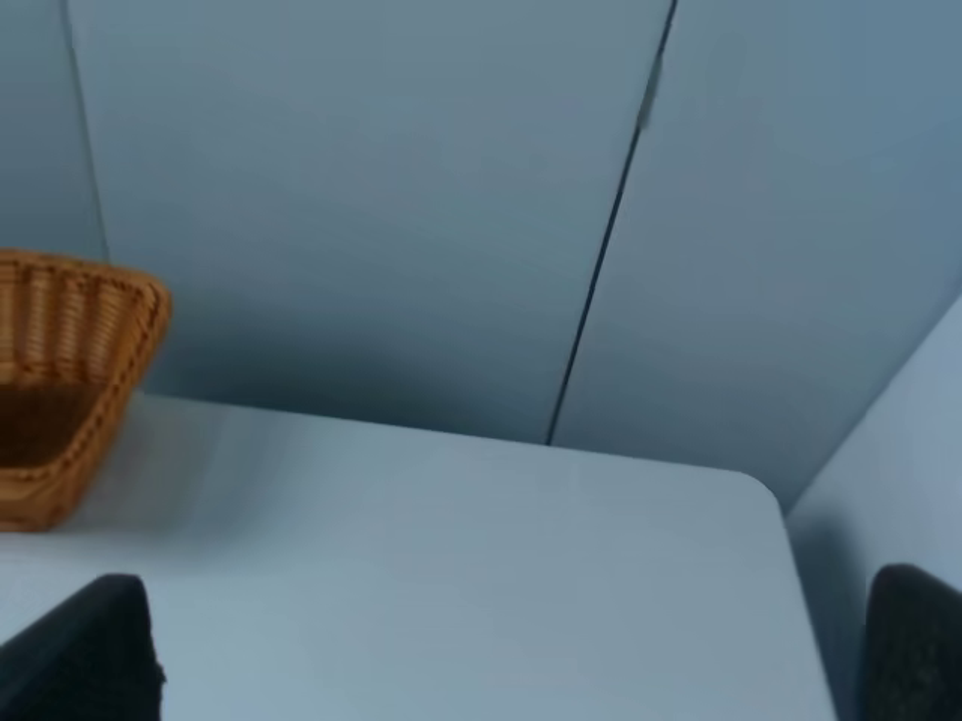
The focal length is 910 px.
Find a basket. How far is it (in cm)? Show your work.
Position in the image: (81, 323)
Edges: (85, 262), (85, 490)
Size in pixels = 490 − 262 = 228 px
Real size ≈ 14.8 cm
Depth = focal length × real size / size in pixels = 910 × 14.8 / 228 = 59.1 cm
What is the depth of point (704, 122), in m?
0.569
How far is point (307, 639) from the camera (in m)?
0.537
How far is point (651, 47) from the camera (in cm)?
53.7
